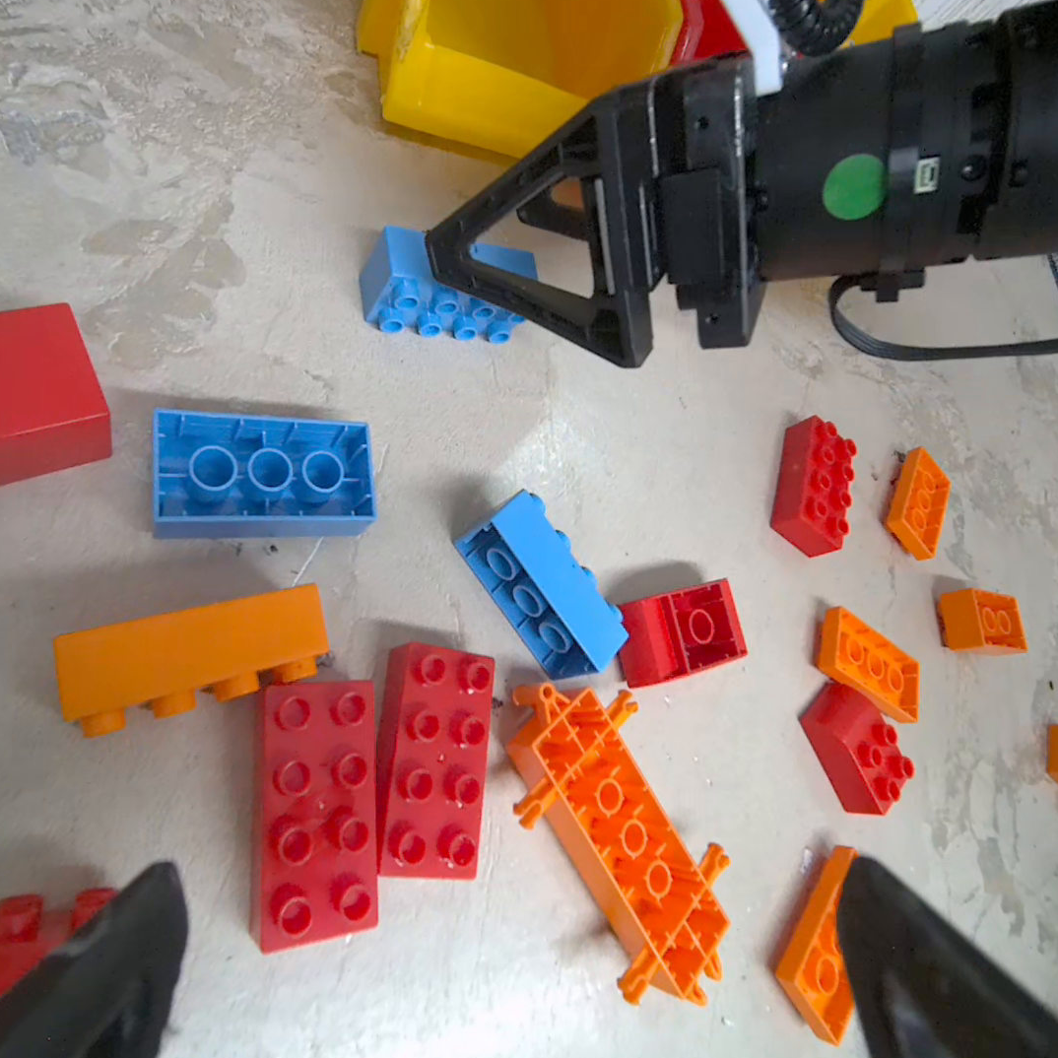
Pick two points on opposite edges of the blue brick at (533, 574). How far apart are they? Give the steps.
Actual size ≈ 6.2 cm
Edges: (493, 516), (600, 668)
Size in pixels = √((600 - 493)² + (668 - 516)²) = 186 px
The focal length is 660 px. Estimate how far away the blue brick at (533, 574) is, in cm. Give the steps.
Distance from the camera = focal length · actual size / size in pixels = 660 · 6.2 / 186 = 22.0 cm
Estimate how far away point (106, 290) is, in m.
0.211
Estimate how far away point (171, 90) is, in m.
0.241
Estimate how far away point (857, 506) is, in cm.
38.3
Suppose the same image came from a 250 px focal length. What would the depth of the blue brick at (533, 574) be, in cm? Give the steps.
Distance from the camera = focal length · actual size / size in pixels = 250 · 6.2 / 186 = 8.3 cm
